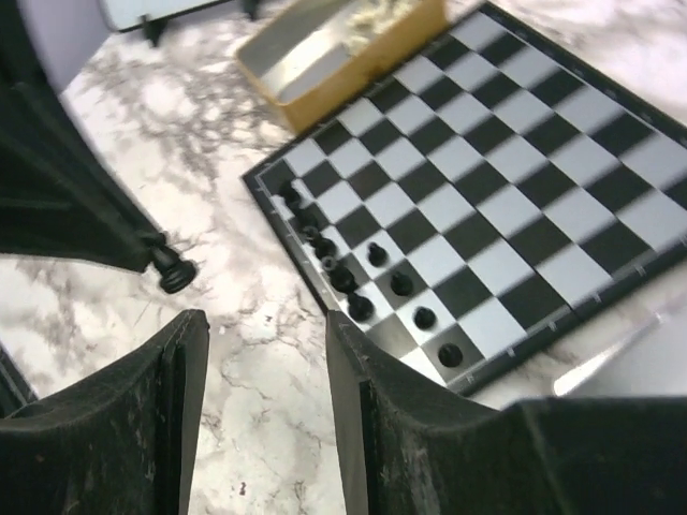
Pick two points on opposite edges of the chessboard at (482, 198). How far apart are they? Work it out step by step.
Actual size: about 28.2 cm
Endpoints: (321, 306), (636, 96)
Size in pixels = sqrt((636 - 321)^2 + (306 - 96)^2) = 379 px
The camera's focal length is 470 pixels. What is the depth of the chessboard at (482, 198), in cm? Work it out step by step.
Distance from the camera = focal length * actual size / size in pixels = 470 * 28.2 / 379 = 35.0 cm
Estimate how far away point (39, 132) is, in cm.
17.1
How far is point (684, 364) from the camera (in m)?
0.280
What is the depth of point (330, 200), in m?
0.410
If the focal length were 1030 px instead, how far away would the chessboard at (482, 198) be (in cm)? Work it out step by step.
Distance from the camera = focal length * actual size / size in pixels = 1030 * 28.2 / 379 = 76.6 cm
